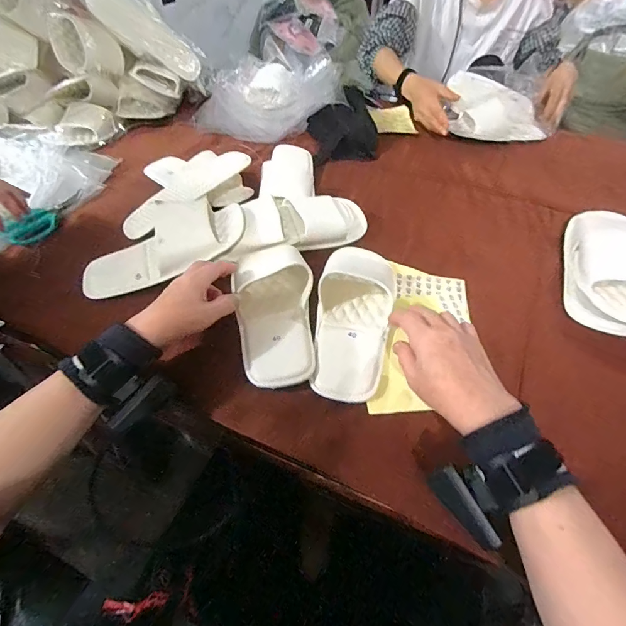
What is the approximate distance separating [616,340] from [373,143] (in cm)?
58.5

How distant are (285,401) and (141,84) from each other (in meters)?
0.84

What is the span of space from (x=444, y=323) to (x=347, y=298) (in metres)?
0.17

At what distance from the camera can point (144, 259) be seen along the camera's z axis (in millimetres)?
536

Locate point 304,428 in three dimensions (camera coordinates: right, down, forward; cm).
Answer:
(-0.9, 12.8, 41.8)

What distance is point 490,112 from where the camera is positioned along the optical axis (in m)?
0.84

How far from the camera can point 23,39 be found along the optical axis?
2.517 feet

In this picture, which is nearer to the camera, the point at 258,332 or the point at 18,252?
the point at 258,332

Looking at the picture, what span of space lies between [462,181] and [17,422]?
0.77 metres

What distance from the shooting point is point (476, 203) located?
691 mm

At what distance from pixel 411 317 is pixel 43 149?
2.558ft

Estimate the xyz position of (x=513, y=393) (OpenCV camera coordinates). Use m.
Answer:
(0.235, 0.094, 0.443)

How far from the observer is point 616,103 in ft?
6.86

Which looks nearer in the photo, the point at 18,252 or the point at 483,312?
the point at 483,312

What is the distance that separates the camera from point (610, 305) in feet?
1.59

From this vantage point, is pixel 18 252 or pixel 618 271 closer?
pixel 618 271

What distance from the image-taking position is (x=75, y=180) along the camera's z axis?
70.1 cm

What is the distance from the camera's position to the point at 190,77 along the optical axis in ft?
3.12

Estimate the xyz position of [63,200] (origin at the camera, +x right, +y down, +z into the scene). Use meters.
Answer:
(-0.449, -0.202, 0.682)

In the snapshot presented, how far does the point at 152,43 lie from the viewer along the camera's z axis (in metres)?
0.87

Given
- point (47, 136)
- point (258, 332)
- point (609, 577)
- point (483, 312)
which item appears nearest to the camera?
point (609, 577)

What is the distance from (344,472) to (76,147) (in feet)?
2.79

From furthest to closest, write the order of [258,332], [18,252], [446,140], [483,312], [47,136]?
[446,140], [47,136], [18,252], [483,312], [258,332]
